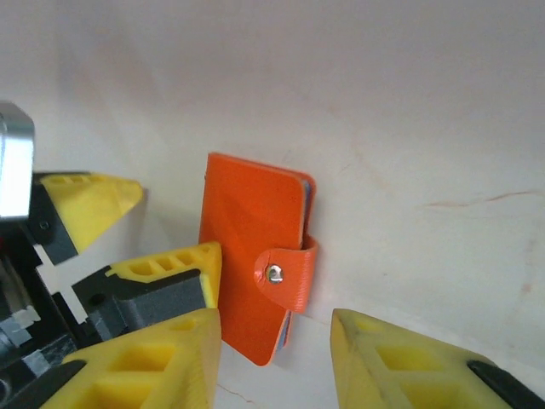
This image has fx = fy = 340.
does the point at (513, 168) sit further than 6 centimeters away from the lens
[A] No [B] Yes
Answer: B
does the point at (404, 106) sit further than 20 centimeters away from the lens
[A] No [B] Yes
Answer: A
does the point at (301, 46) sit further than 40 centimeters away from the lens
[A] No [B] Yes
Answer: A
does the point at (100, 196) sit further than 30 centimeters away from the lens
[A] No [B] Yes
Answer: A
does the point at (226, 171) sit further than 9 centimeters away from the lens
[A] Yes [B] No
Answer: A
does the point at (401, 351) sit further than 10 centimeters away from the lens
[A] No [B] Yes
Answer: A
